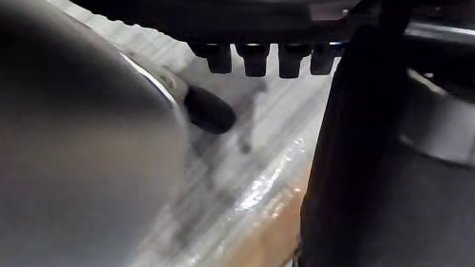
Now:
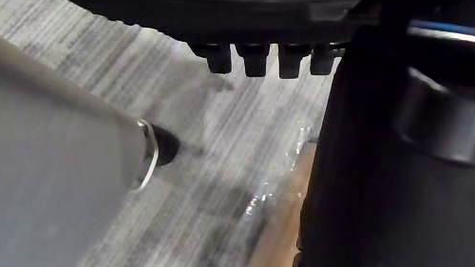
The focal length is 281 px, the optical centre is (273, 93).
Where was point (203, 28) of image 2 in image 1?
on the gripper
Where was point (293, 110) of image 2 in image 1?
hidden
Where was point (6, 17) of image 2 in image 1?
out of view
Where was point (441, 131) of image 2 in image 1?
on the gripper
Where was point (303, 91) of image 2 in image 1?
hidden
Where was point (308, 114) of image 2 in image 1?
hidden
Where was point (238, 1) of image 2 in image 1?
on the gripper
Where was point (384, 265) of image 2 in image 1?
on the gripper
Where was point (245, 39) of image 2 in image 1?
on the gripper
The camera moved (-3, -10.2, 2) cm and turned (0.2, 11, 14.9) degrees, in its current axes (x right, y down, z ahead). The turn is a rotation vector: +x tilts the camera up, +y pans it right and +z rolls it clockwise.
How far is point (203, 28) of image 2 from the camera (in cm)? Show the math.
Match in image 1: it moves with the camera, so can't triangulate
Depth by eye ≈ 7.4 cm
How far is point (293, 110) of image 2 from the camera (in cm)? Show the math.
Match in image 1: hidden, so can't triangulate
Depth by eye ≈ 62.8 cm
